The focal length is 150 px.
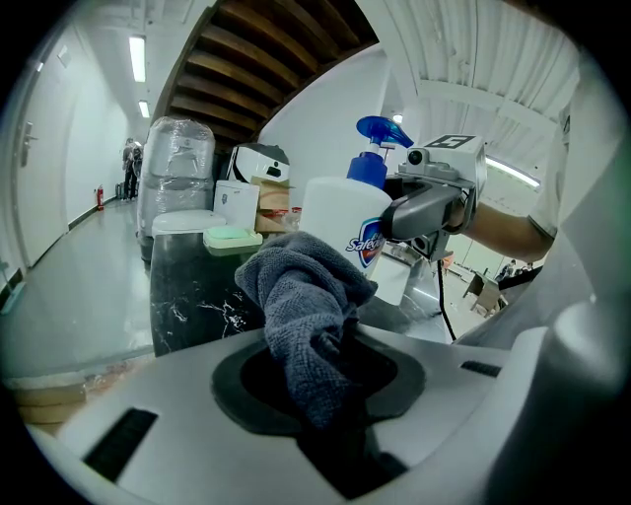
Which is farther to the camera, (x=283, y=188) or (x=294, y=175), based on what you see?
(x=294, y=175)

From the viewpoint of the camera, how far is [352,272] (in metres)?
0.101

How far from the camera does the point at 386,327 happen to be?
0.571ft

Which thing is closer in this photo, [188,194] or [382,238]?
[382,238]

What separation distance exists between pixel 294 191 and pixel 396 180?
4.770ft

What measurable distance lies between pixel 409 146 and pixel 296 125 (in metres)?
1.836

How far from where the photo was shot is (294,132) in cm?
138.6

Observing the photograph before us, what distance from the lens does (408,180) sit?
0.491 ft

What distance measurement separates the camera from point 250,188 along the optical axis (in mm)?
903

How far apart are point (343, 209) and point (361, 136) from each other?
4.521 feet

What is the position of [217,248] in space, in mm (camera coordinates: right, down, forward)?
(-193, -6, 263)

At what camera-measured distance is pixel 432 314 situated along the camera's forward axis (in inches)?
8.92

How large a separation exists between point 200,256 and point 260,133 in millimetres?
2300

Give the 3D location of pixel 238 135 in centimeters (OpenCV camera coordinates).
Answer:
(-107.7, -161.7, 163.2)

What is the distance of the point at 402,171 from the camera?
0.170m

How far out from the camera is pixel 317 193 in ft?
0.311

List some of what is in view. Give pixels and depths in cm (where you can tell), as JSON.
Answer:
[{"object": "soap dispenser", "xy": [335, 217], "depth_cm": 9.4}, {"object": "bunched grey cloth", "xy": [306, 306]}]
